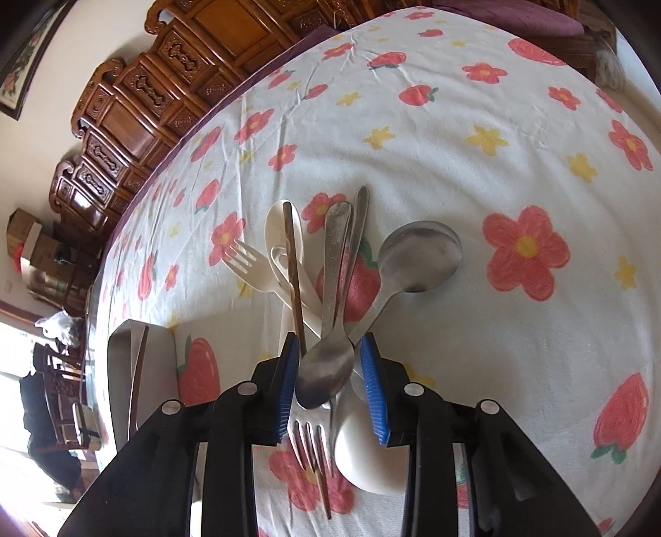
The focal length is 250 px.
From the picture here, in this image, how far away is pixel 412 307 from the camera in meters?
0.13

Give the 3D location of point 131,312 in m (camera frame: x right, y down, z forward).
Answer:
(-0.330, 0.057, 0.330)

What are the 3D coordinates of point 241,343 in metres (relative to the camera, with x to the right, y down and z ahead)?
(-0.068, 0.050, 0.184)

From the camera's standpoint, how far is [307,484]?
0.409 ft

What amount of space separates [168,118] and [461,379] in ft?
4.36

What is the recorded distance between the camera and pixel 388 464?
0.297ft

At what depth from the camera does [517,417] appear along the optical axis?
86 mm

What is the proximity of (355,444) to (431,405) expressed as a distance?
0.05 meters

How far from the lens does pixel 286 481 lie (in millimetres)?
132

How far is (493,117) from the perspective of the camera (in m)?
0.13

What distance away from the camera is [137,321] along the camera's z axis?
0.20 meters

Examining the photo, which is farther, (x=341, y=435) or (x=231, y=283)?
(x=231, y=283)

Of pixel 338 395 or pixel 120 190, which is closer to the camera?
pixel 338 395

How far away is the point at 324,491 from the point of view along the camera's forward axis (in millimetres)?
118

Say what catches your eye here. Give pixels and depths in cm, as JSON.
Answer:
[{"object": "white spoon", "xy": [363, 458], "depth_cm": 9.5}, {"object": "cream fork", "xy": [252, 263], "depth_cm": 19.2}, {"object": "metal fork", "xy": [311, 442], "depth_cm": 12.5}, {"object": "large metal spoon", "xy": [417, 255], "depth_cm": 12.9}]

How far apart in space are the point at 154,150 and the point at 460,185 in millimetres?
1368

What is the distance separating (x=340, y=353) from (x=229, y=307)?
0.393ft

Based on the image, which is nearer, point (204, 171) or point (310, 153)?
point (310, 153)
